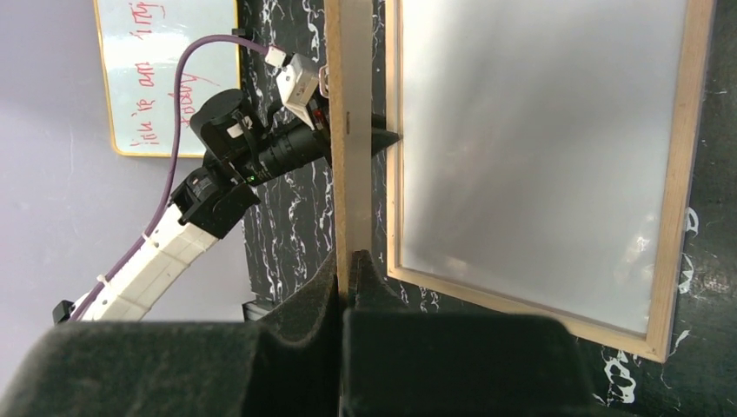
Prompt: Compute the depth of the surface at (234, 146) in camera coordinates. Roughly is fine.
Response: 44 centimetres from the camera.

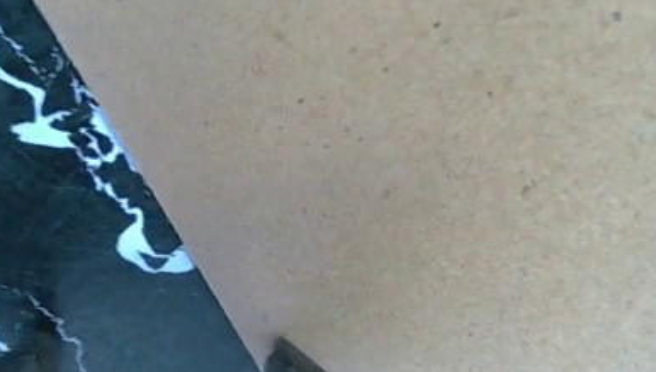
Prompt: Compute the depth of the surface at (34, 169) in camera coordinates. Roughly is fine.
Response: 12 centimetres from the camera.

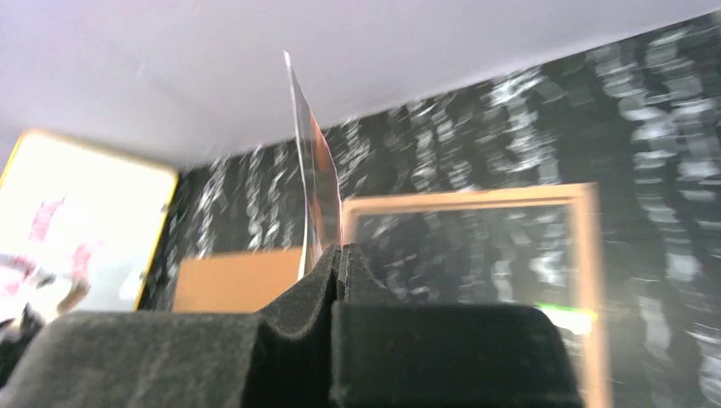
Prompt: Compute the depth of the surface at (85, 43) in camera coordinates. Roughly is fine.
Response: 52 centimetres from the camera.

